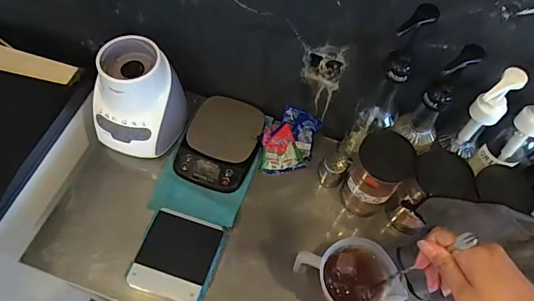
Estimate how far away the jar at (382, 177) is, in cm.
73.2
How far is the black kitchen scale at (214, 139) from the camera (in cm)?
84.4
